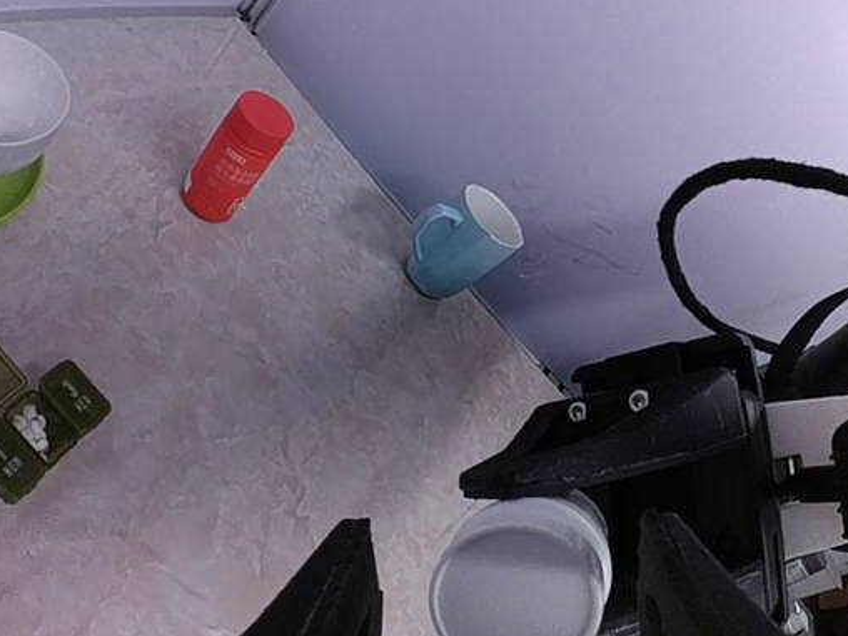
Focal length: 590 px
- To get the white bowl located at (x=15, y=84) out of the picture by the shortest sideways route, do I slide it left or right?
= left
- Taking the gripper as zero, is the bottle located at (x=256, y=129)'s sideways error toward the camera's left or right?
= left
